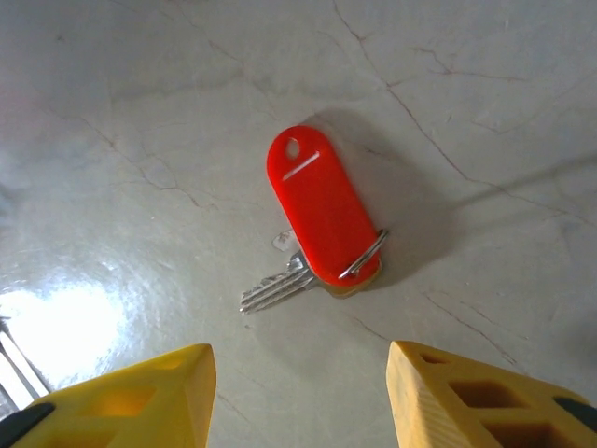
Query: i need the depth for the key at column 322, row 217
Tell me briefly.
Result: The camera is 10.3cm from the key at column 322, row 217.
Query: i need the depth for the spot at pixel column 167, row 412
Tell me briefly.
Result: The camera is 6.3cm from the spot at pixel column 167, row 412.
Query: i need the depth for the spot at pixel column 320, row 236
Tell me briefly.
Result: The camera is 10.3cm from the spot at pixel column 320, row 236.
Query: i need the depth for the spot at pixel column 352, row 329
Tell me briefly.
Result: The camera is 10.9cm from the spot at pixel column 352, row 329.
Query: i need the depth for the spot at pixel column 395, row 16
Tell me briefly.
Result: The camera is 9.0cm from the spot at pixel column 395, row 16.
Query: i need the depth for the spot at pixel column 545, row 302
Tell me briefly.
Result: The camera is 8.3cm from the spot at pixel column 545, row 302.
Query: what's the real distance the spot at pixel column 545, row 302 to the spot at pixel column 356, row 186
Tell me briefly.
Result: Somewhere around 5.3cm.
